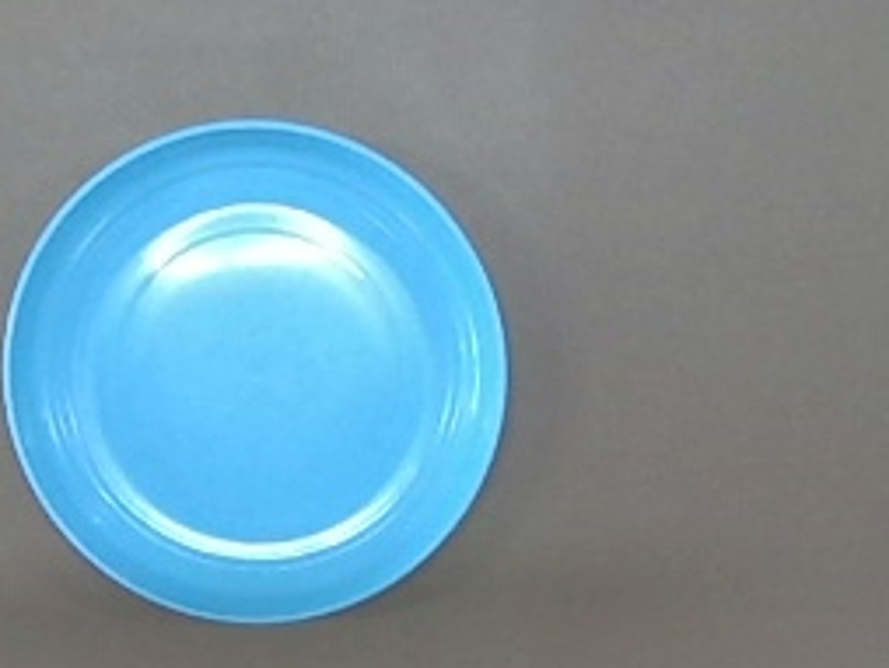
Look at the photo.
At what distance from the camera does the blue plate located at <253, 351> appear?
The camera is 55.1 cm from the blue plate located at <253, 351>.
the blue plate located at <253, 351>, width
Somewhere near 19.6 cm.
